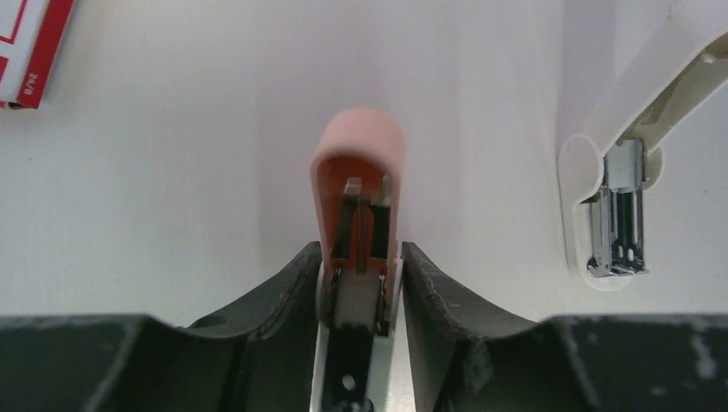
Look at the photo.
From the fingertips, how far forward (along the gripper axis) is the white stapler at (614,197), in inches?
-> 0.4 in
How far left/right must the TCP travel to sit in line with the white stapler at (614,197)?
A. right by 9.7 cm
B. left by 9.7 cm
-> A. right by 9.7 cm
